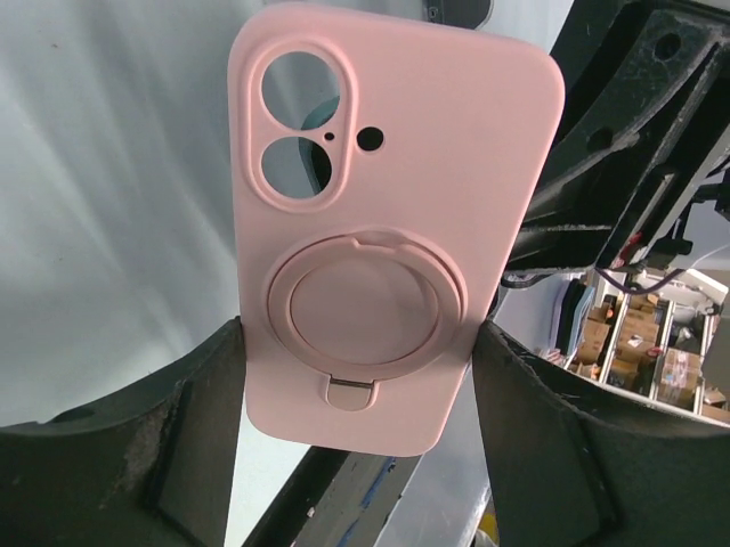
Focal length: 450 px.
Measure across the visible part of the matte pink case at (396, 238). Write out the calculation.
True span ≈ 7.3 cm
Edges: (234, 211), (507, 257)
Apparent span = √((507 - 234)² + (257 - 211)²) = 277 px
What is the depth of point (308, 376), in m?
0.146
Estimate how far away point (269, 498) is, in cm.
22.6
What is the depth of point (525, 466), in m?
0.098
